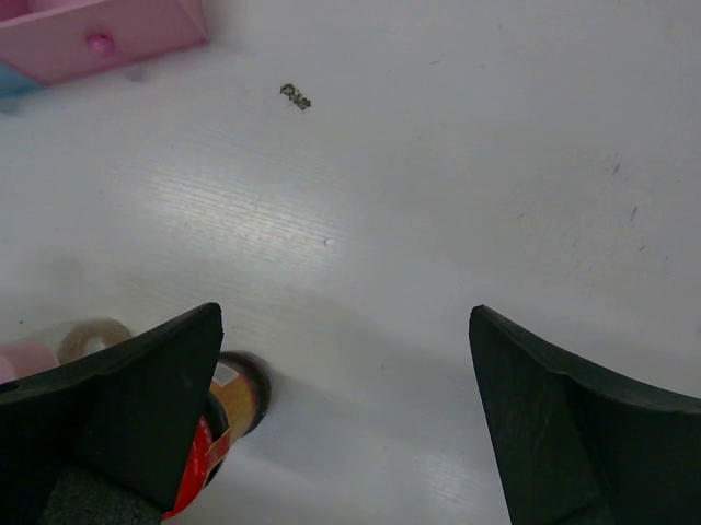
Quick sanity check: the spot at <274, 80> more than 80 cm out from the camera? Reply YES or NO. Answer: NO
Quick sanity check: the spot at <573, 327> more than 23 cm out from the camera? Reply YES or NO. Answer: YES
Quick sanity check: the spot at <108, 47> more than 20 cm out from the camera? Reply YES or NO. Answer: YES
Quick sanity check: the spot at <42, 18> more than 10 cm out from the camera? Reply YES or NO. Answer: YES
